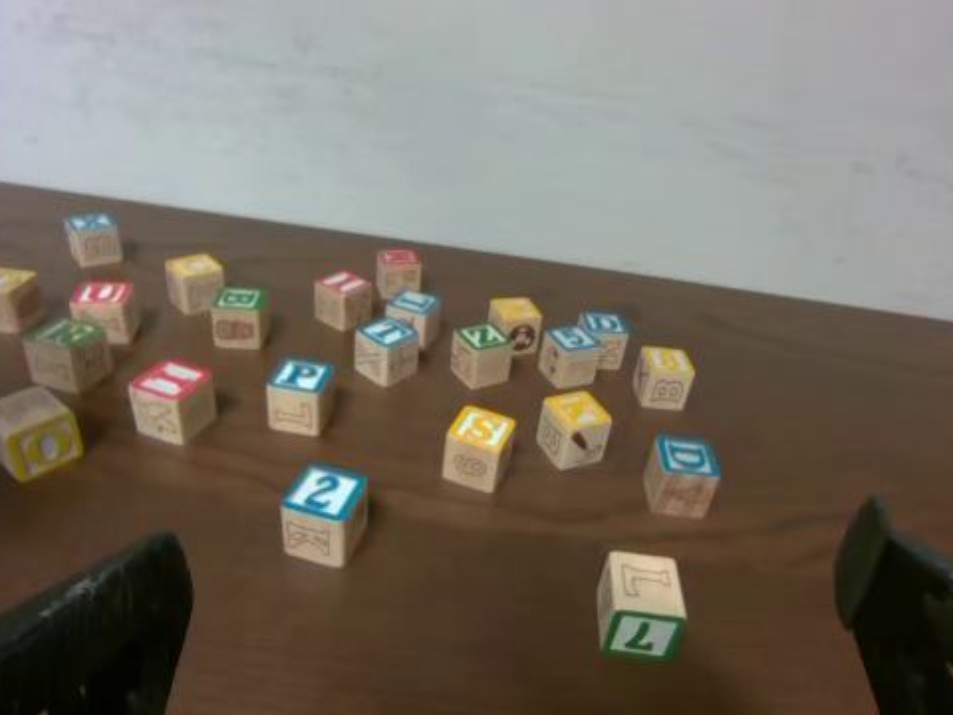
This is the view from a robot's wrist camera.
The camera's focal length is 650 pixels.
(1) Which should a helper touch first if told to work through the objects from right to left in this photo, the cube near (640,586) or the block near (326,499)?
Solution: the cube
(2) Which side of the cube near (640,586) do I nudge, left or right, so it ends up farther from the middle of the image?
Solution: left
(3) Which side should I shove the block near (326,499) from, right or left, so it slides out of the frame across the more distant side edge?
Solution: left
